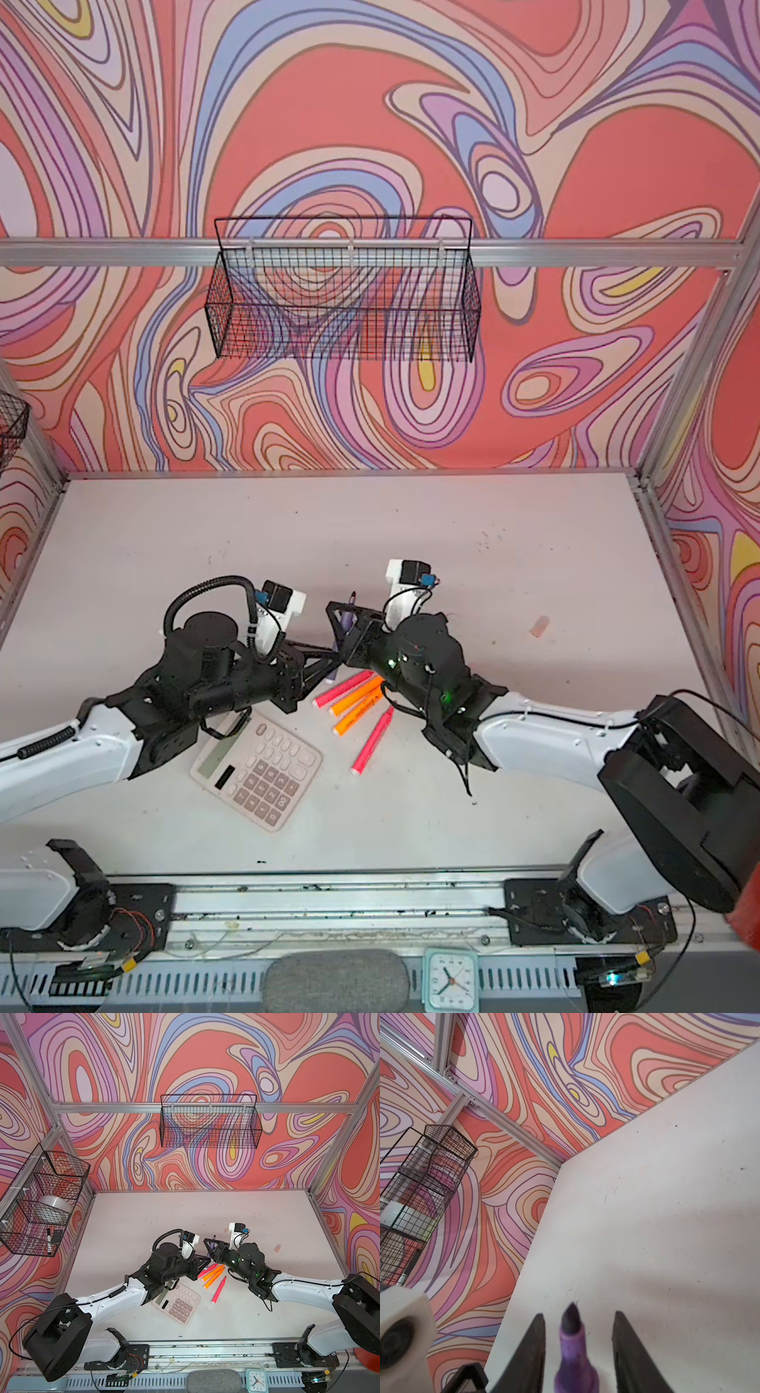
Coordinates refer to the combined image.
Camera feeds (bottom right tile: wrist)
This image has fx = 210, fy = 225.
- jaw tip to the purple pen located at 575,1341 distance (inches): 1.4
